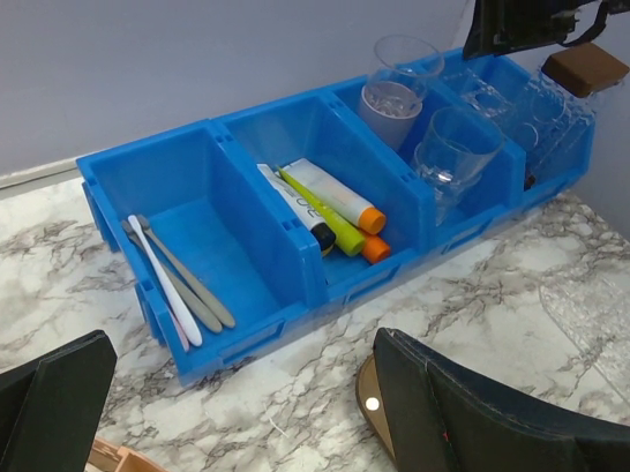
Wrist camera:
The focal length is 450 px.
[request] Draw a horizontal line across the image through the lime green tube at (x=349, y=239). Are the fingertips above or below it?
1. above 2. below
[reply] 2
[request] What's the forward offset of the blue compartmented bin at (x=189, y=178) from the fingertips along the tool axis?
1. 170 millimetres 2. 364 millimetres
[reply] 2
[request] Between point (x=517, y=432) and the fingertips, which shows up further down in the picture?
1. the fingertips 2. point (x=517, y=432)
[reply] 2
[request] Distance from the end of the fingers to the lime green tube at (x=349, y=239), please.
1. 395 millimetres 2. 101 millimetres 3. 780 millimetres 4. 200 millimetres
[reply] 1
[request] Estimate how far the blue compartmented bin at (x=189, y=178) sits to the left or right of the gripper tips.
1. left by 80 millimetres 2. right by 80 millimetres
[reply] 1
